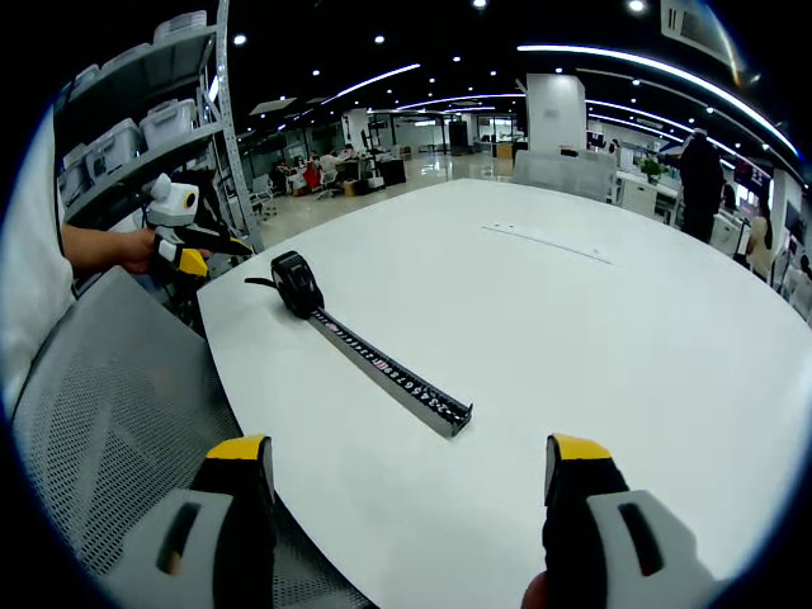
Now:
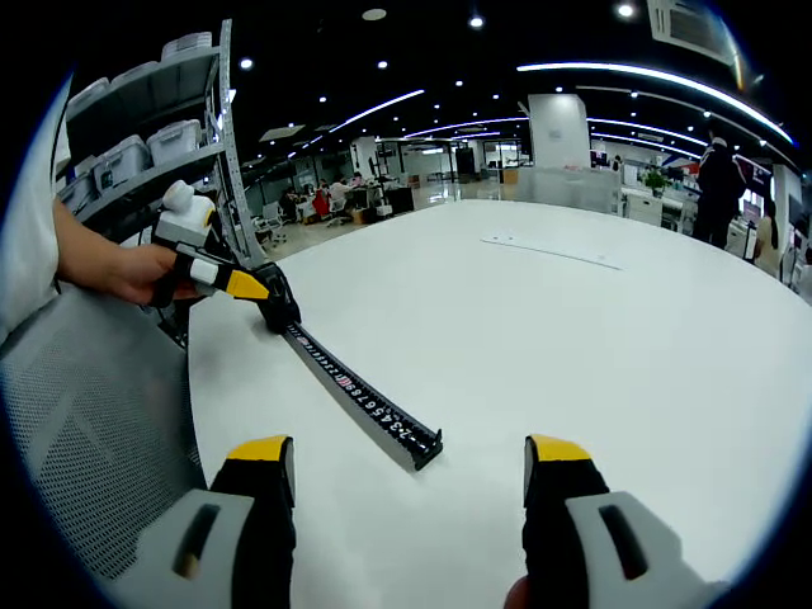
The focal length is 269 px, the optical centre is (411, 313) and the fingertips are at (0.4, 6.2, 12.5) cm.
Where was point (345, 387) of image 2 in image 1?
[384, 370]
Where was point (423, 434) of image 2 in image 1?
[457, 407]
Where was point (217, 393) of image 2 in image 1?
[249, 379]
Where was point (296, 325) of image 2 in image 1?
[320, 311]
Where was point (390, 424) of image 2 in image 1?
[428, 400]
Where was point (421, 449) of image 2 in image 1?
[457, 420]
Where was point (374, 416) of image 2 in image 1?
[415, 395]
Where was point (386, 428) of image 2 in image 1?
[426, 404]
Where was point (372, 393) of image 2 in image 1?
[408, 375]
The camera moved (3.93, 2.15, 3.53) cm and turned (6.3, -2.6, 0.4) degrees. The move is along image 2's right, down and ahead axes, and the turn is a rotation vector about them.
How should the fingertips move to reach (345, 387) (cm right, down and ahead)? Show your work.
In image 1: (384, 370)
Lens distortion: small
Corrected for the turn = (384, 370) rotated by (-6.3, 2.6, -0.4) degrees = (396, 402)
Parallax in x = 396 - 345 = 51 px
Pixels from centre = 396 - 411 = -15 px
Depth = (focal length × move right - pixels from centre × move ahead) / parallax = (269 × 3.93 - (-15) × 3.53) / 51 = (1057.17 - (-52.95)) / 51 = 1110.12 / 51 = 21.8 cm
Right of the camera ≈ -5.6 cm
Down from the camera ≈ 6.3 cm
Offset = (right, down, depth) - fingertips = (-5.6, 6.3, 21.8) - (0.4, 6.2, 12.5) = (-6.0, 0.1, 9.3) cm
Between the fingers? no
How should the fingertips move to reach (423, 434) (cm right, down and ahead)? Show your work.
In image 1: (457, 407)
Lens distortion: small
Corrected for the turn = (457, 407) rotated by (-6.3, 2.6, -0.4) degrees = (473, 442)
Parallax in x = 473 - 423 = 50 px
Pixels from centre = 473 - 411 = 62 px
Depth = (focal length × move right - pixels from centre × move ahead) / parallax = (269 × 3.93 - 62 × 3.53) / 50 = (1057.17 - 218.86) / 50 = 838.31 / 50 = 16.8 cm
Right of the camera ≈ 0.8 cm
Down from the camera ≈ 8.1 cm
Offset = (right, down, depth) - fingertips = (0.8, 8.1, 16.8) - (0.4, 6.2, 12.5) = (0.4, 1.9, 4.3) cm
Between the fingers? no
